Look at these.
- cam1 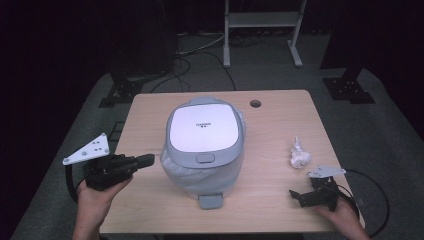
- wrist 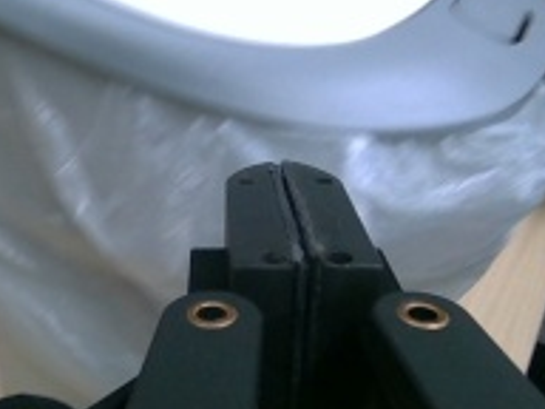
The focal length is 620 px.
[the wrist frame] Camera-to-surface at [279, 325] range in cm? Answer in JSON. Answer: {"estimate_cm": 8.2}
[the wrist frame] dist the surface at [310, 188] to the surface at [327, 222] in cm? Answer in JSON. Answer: {"estimate_cm": 1.3}
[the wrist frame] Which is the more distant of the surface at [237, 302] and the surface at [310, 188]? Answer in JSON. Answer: {"estimate": "surface at [310, 188]"}
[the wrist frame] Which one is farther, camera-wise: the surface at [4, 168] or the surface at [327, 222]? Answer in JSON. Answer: {"estimate": "surface at [4, 168]"}
